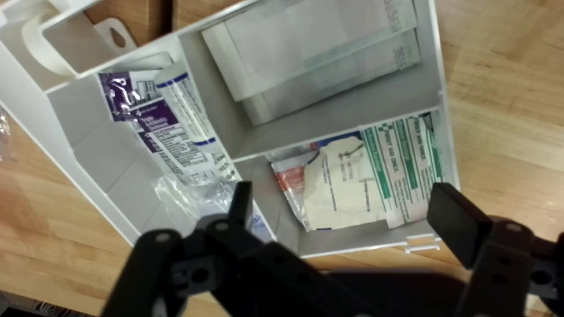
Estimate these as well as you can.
the cream packet at pixel 342,181 camera range ... 18.7 cm
the surface at 317,32 depth (from camera) ... 15.3 cm
the surface at 322,137 depth estimate ... 15.3 cm
measured depth of the surface at 528,135 ... 19.2 cm
the surface at 389,219-the surface at 428,211 closer to camera ... the surface at 428,211
distance between the cream packet at pixel 342,181 and the surface at 443,165 ... 5.8 cm
the surface at 115,271 to the surface at 443,165 depth separation ... 16.6 cm
